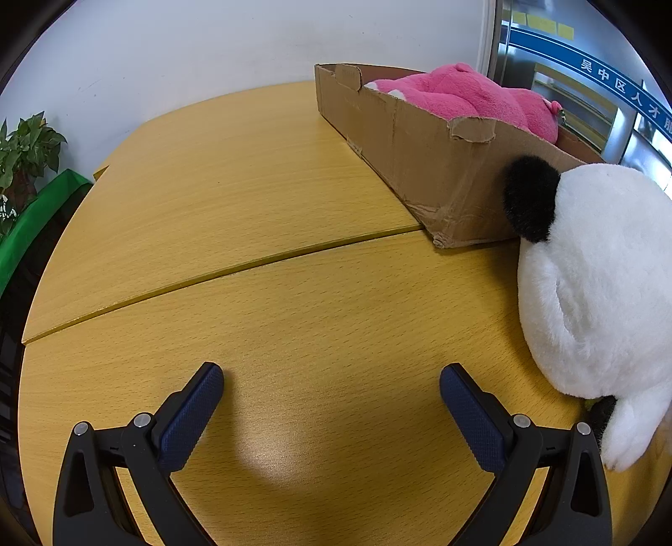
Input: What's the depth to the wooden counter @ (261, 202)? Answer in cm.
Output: The depth is 19.2 centimeters.
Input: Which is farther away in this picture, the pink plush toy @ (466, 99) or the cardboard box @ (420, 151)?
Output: the pink plush toy
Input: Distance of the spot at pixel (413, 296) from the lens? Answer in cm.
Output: The camera is 14.2 centimeters from the spot at pixel (413, 296).
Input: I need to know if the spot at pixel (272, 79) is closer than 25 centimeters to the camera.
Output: no
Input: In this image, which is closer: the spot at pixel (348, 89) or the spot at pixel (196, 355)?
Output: The spot at pixel (196, 355), it seems.
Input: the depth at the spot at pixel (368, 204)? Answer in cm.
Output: 19.0 centimeters.
